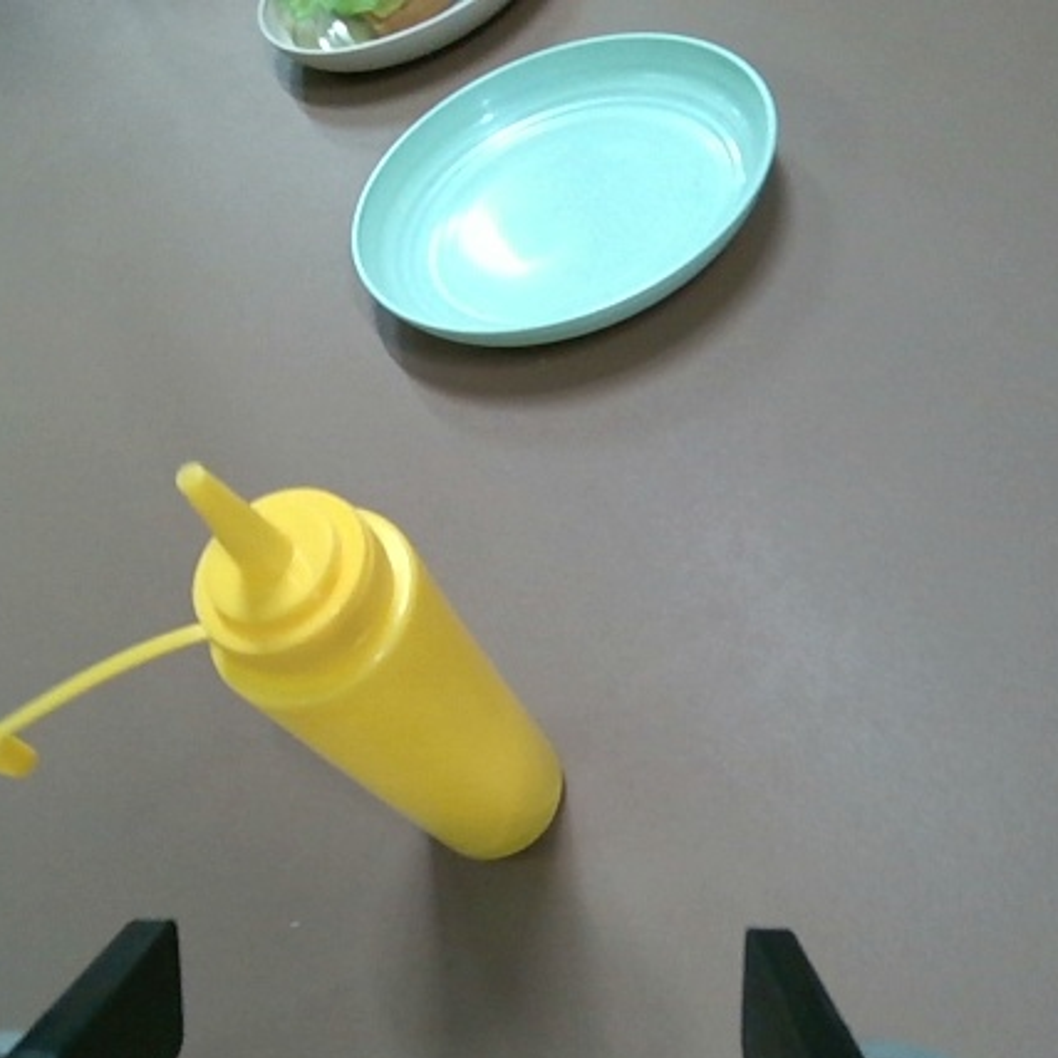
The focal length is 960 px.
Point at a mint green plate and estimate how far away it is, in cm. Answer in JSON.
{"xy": [585, 174], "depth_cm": 45.5}
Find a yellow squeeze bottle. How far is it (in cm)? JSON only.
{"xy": [325, 625], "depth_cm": 17.9}
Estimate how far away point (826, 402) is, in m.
0.353
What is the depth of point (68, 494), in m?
0.463
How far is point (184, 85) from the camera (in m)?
0.649
